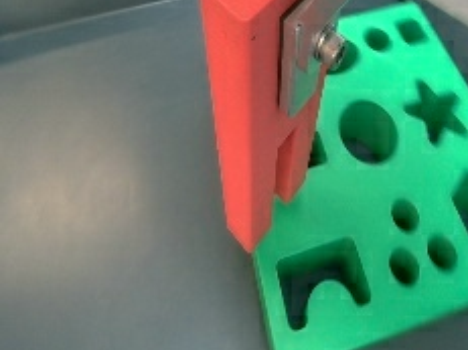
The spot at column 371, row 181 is 48 millimeters above the work surface.
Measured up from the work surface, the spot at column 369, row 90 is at 49 millimeters.
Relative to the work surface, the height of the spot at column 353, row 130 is 16 millimeters.
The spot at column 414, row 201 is 48 millimeters above the work surface.
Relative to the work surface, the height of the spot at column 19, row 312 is 0 millimeters.
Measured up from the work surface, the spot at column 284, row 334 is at 49 millimeters.
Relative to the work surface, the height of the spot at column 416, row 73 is 49 millimeters.
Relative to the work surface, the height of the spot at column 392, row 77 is 48 millimeters.
